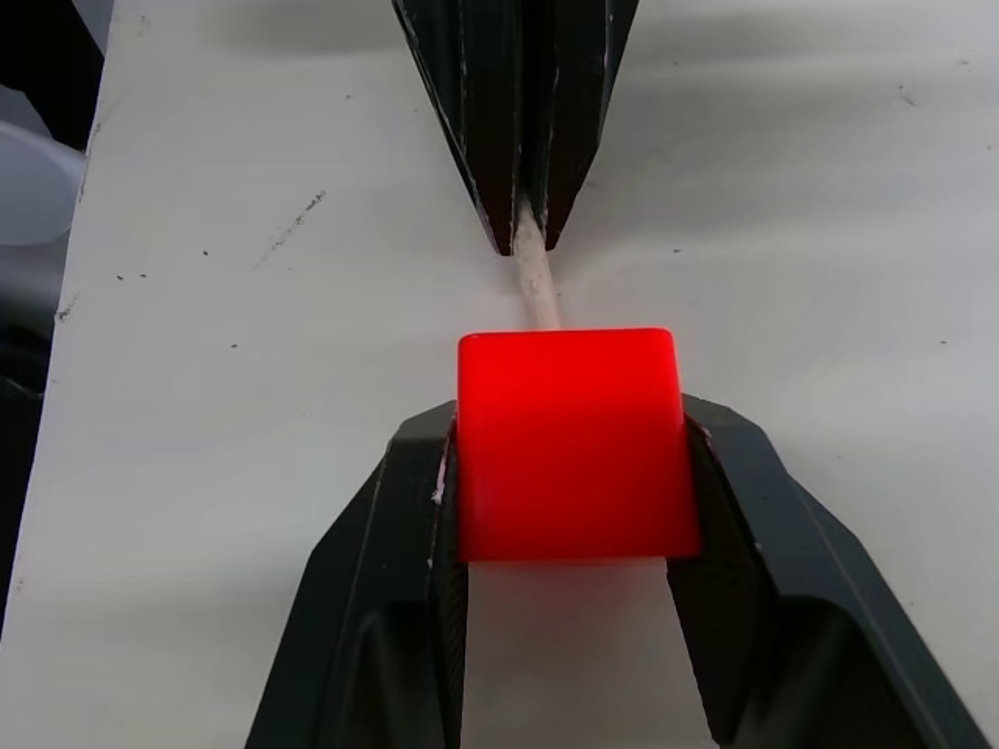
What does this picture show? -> It shows a dark gripper holding a red block over a marked white surface, while a second pair of dark jaws holds a thin pale strand or stick near it.
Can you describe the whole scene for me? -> A dark gripper in the foreground holds a bright red block between its two fingers above a scuffed white surface. At the top, another pair of dark jaws grips a thin, pale stick or cord that extends toward the block. Along the left edge, there are dark shapes and part of a rounded, pale object.
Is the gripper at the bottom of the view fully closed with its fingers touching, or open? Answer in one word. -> Open
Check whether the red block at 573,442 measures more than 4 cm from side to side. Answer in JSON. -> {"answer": false}
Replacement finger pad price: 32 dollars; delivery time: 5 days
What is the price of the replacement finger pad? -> The replacement finger pad costs 32 dollars.
